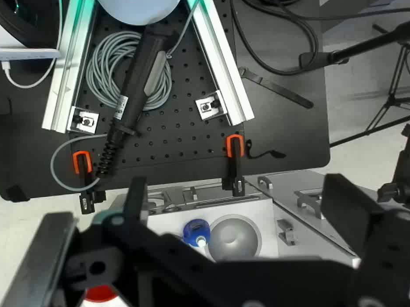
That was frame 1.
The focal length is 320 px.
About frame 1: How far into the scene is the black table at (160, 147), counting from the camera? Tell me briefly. Approximately 0.564 m.
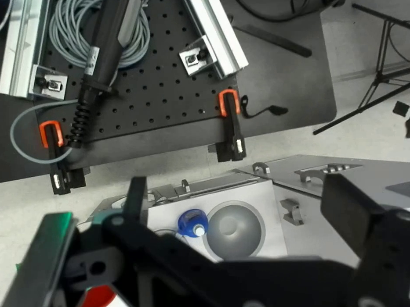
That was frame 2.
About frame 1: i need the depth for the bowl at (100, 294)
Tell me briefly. That's 0.832 m.
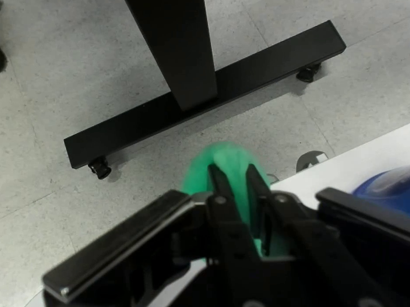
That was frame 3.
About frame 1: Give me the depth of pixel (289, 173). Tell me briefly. Roughly 1.231 m.
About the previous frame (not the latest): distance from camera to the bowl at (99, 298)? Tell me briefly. Roughly 0.724 m from the viewpoint.
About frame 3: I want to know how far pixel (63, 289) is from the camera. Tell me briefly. 0.079 m or so.
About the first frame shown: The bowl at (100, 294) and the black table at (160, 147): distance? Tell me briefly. 0.509 m or so.
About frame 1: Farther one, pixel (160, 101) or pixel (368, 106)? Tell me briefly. Pixel (368, 106) is the farther one.
